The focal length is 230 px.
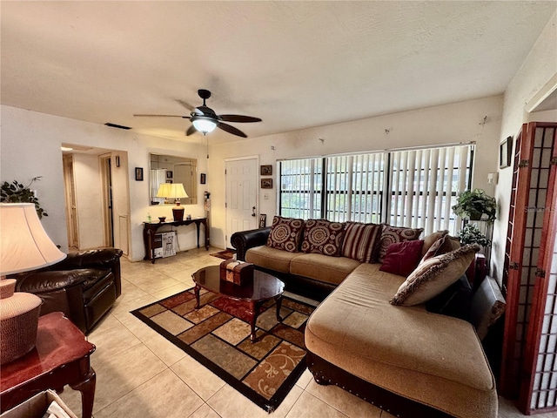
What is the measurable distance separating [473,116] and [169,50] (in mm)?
3288

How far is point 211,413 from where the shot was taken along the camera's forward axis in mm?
1427

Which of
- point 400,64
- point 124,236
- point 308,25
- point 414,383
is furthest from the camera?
point 124,236

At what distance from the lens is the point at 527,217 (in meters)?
1.40

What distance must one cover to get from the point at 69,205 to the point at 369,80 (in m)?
6.52

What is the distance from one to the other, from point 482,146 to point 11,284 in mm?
4148

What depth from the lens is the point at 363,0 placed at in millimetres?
1311

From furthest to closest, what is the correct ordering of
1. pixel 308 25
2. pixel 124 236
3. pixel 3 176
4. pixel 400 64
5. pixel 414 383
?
pixel 124 236 > pixel 3 176 > pixel 400 64 > pixel 308 25 > pixel 414 383

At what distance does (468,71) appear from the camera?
6.88ft

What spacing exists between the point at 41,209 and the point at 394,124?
509 centimetres

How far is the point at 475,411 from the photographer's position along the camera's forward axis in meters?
1.07

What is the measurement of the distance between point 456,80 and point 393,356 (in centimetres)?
255

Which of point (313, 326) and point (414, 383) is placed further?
point (313, 326)

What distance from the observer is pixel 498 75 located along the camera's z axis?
2152 mm

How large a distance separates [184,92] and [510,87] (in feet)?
11.0

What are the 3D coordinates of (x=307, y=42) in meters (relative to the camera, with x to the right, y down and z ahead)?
(0.21, -1.22, 1.69)

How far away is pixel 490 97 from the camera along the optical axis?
263 centimetres

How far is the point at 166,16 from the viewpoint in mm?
1437

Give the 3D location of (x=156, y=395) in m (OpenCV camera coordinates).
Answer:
(-0.82, 1.24, 1.54)

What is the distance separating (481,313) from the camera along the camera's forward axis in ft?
5.73

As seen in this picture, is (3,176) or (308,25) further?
(3,176)

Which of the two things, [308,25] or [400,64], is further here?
[400,64]

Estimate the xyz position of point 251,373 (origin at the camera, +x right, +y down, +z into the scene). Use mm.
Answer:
(-198, 1227, 1728)
